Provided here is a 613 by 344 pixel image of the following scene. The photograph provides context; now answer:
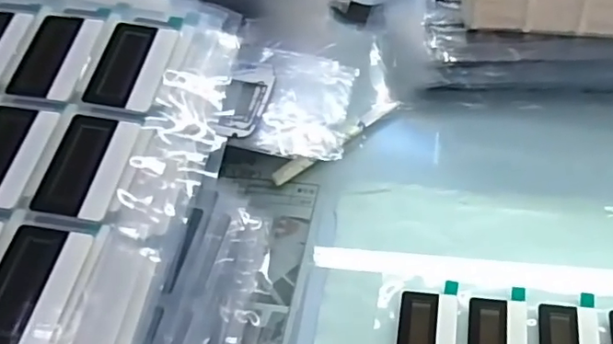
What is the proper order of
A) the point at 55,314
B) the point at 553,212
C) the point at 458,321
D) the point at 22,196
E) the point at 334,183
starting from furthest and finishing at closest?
the point at 334,183, the point at 553,212, the point at 458,321, the point at 22,196, the point at 55,314

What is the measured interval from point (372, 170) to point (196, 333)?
0.168m

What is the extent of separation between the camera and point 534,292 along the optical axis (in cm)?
31.8

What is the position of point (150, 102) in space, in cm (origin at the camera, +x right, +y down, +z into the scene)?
(-7.8, -3.5, 30.2)

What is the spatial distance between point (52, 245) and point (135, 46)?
117mm

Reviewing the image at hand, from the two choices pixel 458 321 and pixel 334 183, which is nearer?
pixel 458 321

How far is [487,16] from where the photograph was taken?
374 millimetres

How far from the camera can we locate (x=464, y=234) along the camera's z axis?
0.356 m

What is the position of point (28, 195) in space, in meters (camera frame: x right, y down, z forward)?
(-0.127, 0.012, 0.278)

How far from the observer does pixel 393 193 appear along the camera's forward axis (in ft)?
1.269

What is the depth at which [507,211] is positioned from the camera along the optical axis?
0.360 metres

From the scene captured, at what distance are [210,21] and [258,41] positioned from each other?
9.0 cm

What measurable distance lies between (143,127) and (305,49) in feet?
0.493

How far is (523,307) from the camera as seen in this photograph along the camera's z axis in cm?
31.3

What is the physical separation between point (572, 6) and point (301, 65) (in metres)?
0.184

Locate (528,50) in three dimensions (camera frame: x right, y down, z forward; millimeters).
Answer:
(159, -87, 385)

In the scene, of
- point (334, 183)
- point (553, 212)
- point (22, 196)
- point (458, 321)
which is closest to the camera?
point (22, 196)

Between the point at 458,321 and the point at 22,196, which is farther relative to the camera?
the point at 458,321

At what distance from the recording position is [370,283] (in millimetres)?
344

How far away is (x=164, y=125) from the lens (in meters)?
0.304

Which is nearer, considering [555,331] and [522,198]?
[555,331]

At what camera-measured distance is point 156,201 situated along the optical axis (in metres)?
0.287

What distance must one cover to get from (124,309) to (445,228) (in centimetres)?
20.3
